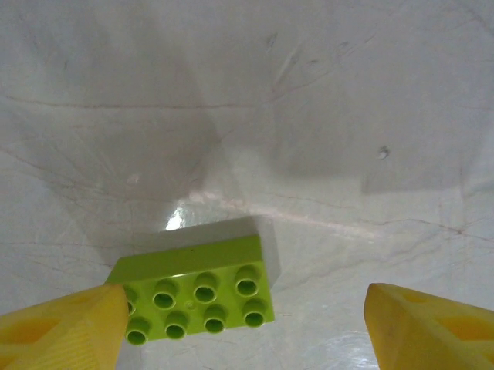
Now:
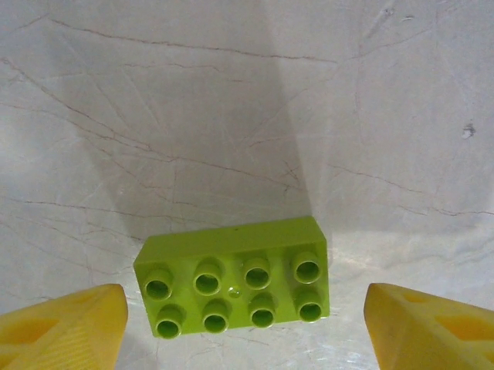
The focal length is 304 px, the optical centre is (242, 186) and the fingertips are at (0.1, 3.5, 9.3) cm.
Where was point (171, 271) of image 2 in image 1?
[135, 291]
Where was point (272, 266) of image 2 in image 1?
[220, 282]
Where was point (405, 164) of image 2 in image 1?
[331, 185]
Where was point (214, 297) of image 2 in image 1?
[173, 310]
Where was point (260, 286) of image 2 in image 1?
[208, 300]
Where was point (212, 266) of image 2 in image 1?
[168, 285]
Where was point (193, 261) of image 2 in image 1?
[151, 283]
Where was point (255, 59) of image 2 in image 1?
[184, 111]
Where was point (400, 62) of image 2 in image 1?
[311, 100]
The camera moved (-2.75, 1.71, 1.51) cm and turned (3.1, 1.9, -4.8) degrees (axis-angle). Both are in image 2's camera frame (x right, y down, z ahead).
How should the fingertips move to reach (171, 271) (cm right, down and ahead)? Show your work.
Same point in image 1: (135, 291)
Lens distortion: small
Without the rotation = (135, 291) rotated by (-3.1, -1.9, 4.8) degrees = (112, 301)
Disparity in x = 112 - 171 = -59 px
Pixels from centre = 112 - 242 = -130 px
Depth = (focal length * move right - pixels from centre * move ahead) / disparity = (304 * (-2.75) - (-130) * 1.51) / (-59) = (-836 - (-196.3)) / (-59) = -639.7 / (-59) = 10.8 cm
Right of the camera = (x - centre x) * depth / focal length = (171 - 242) * 10.8 / 304 = -2.5 cm
Down from the camera = (y - centre y) * depth / focal length = (271 - 186) * 10.8 / 304 = 3.0 cm
From the fingertips = (right, down, depth) - fingertips = (-2.5, 3.0, 10.8) - (0.1, 3.5, 9.3) = (-2.6, -0.5, 1.5) cm
If I closed now, would that point be between the fingertips? no
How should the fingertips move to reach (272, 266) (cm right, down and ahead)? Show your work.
Same point in image 1: (220, 282)
Lens distortion: small
Without the rotation = (220, 282) rotated by (-3.1, -1.9, 4.8) degrees = (200, 298)
Disparity in x = 200 - 272 = -72 px
Pixels from centre = 200 - 242 = -42 px
Depth = (focal length * move right - pixels from centre * move ahead) / disparity = (304 * (-2.75) - (-42) * 1.51) / (-72) = (-836 - (-63.42)) / (-72) = -772.58 / (-72) = 10.7 cm
Right of the camera = (x - centre x) * depth / focal length = (272 - 242) * 10.7 / 304 = 1.1 cm
Down from the camera = (y - centre y) * depth / focal length = (266 - 186) * 10.7 / 304 = 2.8 cm
From the fingertips = (right, down, depth) - fingertips = (1.1, 2.8, 10.7) - (0.1, 3.5, 9.3) = (1.0, -0.7, 1.4) cm
If I closed now, would that point be between the fingertips? no
